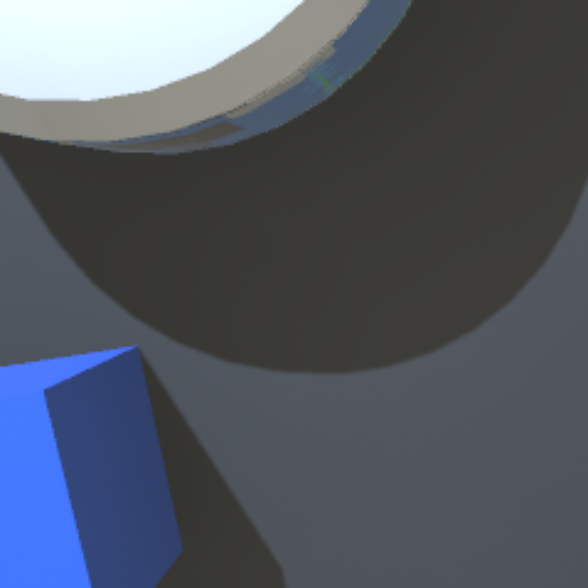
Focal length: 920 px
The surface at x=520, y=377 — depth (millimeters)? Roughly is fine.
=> 135 millimetres
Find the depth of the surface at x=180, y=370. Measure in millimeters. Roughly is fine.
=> 144 millimetres
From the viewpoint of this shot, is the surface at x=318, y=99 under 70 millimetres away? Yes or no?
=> No
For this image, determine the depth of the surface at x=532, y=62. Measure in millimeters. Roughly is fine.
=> 131 millimetres
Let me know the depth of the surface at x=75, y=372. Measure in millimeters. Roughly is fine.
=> 124 millimetres
